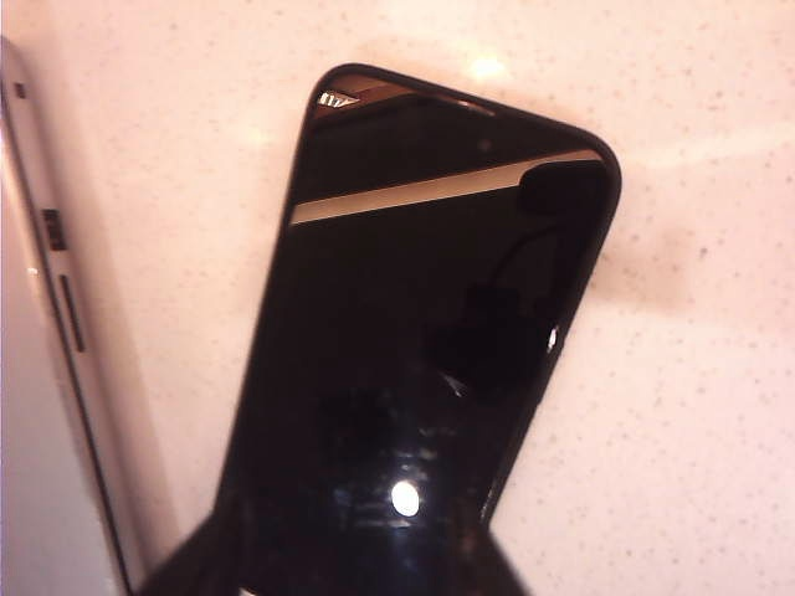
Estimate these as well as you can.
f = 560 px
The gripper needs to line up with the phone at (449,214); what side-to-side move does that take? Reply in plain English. The sideways correction needed to align the end effector with the phone at (449,214) is 1.9 centimeters right.
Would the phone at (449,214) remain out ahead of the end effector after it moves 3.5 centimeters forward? Yes
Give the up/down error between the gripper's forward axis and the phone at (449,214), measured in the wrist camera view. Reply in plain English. In the gripper frame, the phone at (449,214)'s up/down displacement from the approach line is 2.5 centimeters up.
